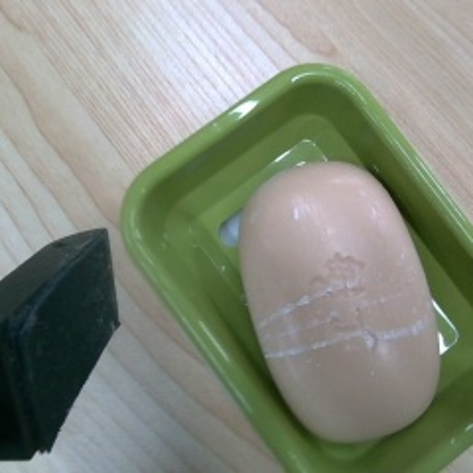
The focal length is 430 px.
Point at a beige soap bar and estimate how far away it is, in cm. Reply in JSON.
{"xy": [332, 272], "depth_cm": 12.8}
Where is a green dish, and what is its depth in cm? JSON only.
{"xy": [312, 119], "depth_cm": 15.8}
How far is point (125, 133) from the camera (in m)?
0.170
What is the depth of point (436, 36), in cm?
17.6
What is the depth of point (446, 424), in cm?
13.6
